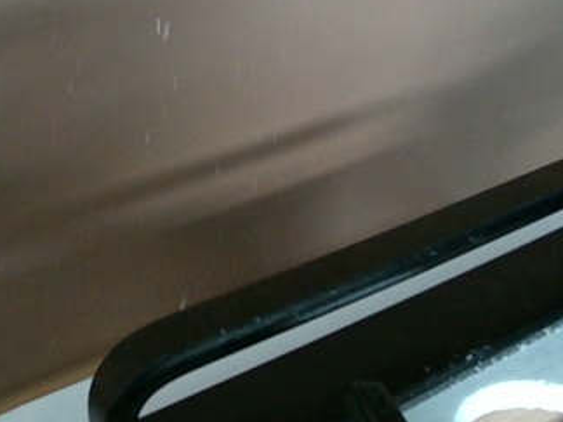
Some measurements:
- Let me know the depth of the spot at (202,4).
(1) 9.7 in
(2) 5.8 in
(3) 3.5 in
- 1
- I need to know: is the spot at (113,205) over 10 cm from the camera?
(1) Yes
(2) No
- 1
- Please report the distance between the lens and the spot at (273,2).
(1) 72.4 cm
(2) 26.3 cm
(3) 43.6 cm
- 2
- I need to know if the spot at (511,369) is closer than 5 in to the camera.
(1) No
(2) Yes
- 1
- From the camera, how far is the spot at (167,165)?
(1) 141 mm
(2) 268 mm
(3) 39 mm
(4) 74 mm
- 2
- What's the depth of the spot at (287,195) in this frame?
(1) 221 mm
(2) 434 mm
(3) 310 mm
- 3
